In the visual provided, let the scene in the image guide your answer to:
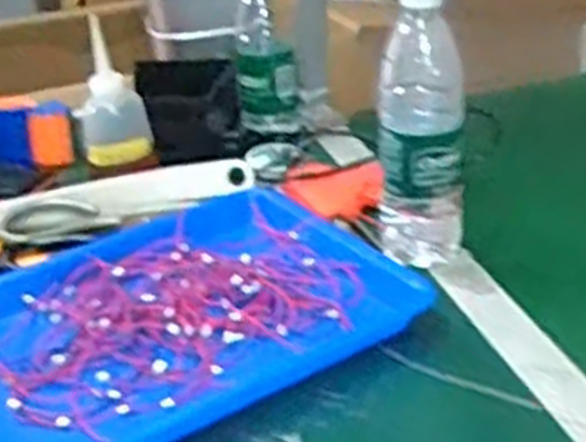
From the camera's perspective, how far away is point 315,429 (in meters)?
0.630

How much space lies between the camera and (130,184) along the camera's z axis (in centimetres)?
89.2

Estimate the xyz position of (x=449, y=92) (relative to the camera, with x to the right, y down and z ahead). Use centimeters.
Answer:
(11.6, -9.5, 73.0)

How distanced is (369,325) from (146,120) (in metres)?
0.332

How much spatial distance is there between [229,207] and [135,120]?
0.136m

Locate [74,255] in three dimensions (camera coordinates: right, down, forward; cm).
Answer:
(-17.6, 2.7, 81.0)

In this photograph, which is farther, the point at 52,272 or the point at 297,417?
the point at 52,272

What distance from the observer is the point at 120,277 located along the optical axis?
2.478 ft

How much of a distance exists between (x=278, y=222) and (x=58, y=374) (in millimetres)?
227

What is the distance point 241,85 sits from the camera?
98.6cm

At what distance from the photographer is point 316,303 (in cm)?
73.1

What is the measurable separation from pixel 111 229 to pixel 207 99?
21.0 centimetres

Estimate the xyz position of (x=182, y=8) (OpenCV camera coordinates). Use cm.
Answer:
(-11.6, -22.2, 102.7)

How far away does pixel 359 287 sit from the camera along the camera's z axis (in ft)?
2.441

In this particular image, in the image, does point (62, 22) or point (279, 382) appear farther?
point (62, 22)

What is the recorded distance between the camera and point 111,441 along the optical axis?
2.073 feet

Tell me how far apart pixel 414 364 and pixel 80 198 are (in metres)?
0.357

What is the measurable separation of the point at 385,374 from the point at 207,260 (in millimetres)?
187

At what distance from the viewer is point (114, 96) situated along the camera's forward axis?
0.895 meters

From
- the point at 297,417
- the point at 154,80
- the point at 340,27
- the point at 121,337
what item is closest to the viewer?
the point at 297,417

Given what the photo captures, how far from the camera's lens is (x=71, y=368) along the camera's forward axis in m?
0.695

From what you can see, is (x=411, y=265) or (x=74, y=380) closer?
(x=74, y=380)

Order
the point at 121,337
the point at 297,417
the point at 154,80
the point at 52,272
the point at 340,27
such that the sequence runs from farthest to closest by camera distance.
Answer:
the point at 340,27
the point at 154,80
the point at 52,272
the point at 121,337
the point at 297,417
